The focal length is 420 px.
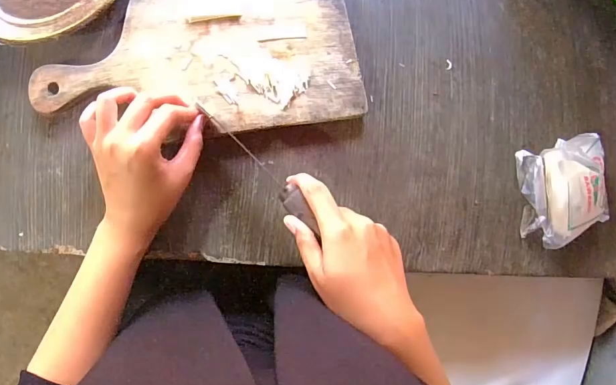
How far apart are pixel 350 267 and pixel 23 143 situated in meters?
0.322

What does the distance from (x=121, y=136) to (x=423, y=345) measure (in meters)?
0.288

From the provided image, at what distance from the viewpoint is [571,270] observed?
0.529 meters

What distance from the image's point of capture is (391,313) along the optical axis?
0.299 metres

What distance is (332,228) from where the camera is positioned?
0.312 meters

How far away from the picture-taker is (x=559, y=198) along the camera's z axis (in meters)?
0.468

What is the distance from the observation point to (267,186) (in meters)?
0.390

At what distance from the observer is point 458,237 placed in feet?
1.468

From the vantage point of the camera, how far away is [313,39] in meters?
0.391

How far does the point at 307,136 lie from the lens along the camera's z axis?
1.318ft

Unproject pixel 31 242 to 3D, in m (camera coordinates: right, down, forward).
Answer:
(-0.264, 0.044, 0.332)

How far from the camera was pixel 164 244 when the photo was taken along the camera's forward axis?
371 mm

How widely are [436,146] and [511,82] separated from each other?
15.9 centimetres

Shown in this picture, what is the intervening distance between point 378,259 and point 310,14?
0.246 meters

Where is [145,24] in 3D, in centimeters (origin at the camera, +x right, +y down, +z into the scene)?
(-14.4, -16.3, 34.7)

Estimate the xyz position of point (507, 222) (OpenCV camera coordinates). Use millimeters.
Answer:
(247, 30, 466)

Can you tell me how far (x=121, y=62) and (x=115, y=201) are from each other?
0.135 metres

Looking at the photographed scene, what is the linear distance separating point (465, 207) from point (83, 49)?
43.6 cm
